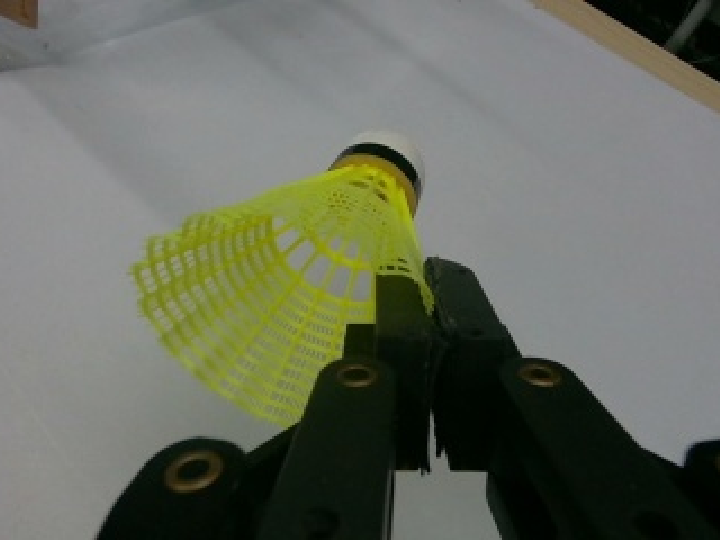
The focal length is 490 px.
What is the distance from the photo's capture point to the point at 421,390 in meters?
0.079

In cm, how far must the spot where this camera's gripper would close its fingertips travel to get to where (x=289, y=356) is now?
6.5

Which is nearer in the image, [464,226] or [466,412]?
[466,412]

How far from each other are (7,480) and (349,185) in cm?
12.8

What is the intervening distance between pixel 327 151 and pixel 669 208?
0.587 feet

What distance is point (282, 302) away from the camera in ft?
0.553

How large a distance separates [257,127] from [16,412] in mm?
150

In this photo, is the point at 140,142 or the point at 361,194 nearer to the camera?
the point at 361,194

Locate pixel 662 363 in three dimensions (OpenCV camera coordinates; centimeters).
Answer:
(12.4, 3.8, 19.5)

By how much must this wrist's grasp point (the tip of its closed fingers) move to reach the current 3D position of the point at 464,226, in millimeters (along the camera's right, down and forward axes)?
(34, -26, 108)

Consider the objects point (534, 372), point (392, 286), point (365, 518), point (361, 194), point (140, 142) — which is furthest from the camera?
point (140, 142)

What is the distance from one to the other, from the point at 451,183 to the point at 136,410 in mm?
163

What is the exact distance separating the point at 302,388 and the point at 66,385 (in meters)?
0.075

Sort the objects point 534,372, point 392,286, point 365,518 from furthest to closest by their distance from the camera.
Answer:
point 392,286 > point 534,372 > point 365,518

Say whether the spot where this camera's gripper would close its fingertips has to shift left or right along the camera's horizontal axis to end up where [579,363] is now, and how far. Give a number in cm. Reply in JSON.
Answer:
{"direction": "right", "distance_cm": 7.3}

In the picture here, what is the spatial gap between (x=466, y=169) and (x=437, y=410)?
0.586ft

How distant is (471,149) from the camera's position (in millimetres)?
249

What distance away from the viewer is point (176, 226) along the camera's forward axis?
19.7 centimetres

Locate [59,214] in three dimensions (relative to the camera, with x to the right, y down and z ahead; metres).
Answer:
(-0.116, -0.021, 0.192)

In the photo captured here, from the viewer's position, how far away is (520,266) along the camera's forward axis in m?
0.212

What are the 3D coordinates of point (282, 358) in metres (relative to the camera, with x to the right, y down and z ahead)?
(-0.025, 0.029, 0.160)

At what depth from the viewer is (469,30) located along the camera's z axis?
1.026 feet

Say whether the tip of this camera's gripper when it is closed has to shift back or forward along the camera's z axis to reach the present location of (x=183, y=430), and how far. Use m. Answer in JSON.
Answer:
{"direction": "forward", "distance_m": 0.044}

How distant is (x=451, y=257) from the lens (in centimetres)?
20.9

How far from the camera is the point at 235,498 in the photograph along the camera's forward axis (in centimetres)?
5.5

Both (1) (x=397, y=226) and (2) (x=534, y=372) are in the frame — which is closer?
(2) (x=534, y=372)

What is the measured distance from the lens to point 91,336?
16.8 cm
